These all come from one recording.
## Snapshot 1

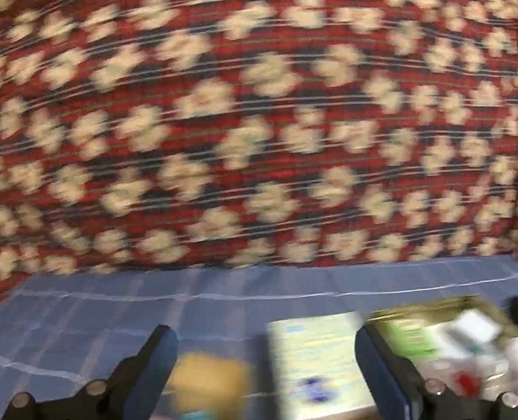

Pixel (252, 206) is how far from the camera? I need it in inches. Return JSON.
{"estimate_in": 18.4}

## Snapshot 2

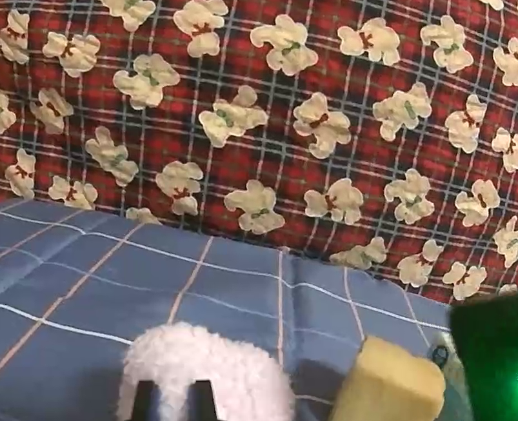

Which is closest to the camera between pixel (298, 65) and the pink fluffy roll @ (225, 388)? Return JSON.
{"estimate": "pink fluffy roll @ (225, 388)"}

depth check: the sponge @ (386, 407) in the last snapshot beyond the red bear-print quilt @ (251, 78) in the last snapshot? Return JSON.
{"estimate": false}

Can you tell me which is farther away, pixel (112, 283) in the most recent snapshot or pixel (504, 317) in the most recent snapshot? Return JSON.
{"estimate": "pixel (112, 283) in the most recent snapshot"}

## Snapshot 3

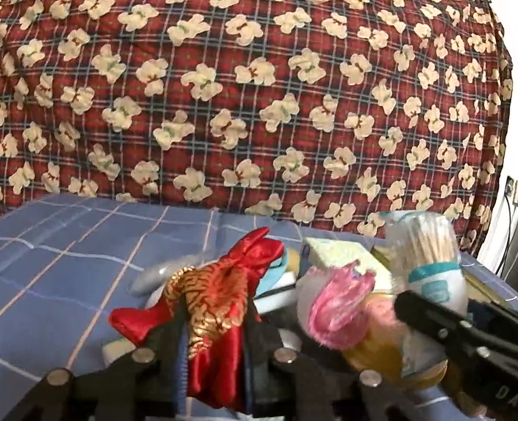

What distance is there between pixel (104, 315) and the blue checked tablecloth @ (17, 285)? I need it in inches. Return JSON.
{"estimate_in": 4.3}

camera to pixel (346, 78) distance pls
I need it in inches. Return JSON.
{"estimate_in": 20.3}

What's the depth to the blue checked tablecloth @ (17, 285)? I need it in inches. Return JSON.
{"estimate_in": 7.7}

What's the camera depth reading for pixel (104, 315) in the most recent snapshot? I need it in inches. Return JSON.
{"estimate_in": 8.0}

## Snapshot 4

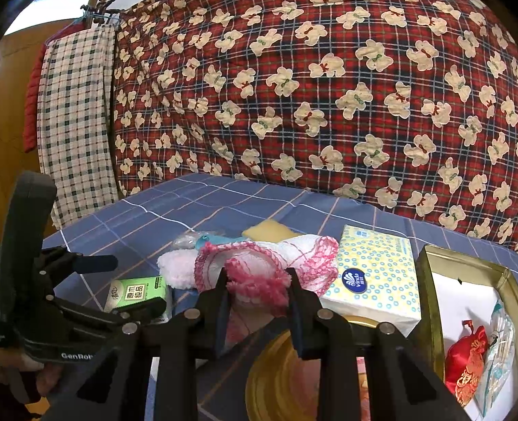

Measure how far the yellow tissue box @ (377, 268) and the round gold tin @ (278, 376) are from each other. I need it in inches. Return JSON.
{"estimate_in": 5.1}

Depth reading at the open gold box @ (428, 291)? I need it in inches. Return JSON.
{"estimate_in": 5.6}

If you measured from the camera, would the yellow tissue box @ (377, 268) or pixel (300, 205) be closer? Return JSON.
{"estimate": "yellow tissue box @ (377, 268)"}

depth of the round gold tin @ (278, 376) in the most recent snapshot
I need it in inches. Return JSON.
{"estimate_in": 3.5}

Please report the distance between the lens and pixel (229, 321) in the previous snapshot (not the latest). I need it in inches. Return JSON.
{"estimate_in": 3.5}

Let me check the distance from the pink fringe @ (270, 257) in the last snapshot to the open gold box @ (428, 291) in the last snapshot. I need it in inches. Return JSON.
{"estimate_in": 6.6}

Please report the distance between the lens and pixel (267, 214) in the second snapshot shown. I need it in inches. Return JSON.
{"estimate_in": 19.4}

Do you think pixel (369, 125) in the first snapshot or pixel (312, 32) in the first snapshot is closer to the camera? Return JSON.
{"estimate": "pixel (312, 32) in the first snapshot"}

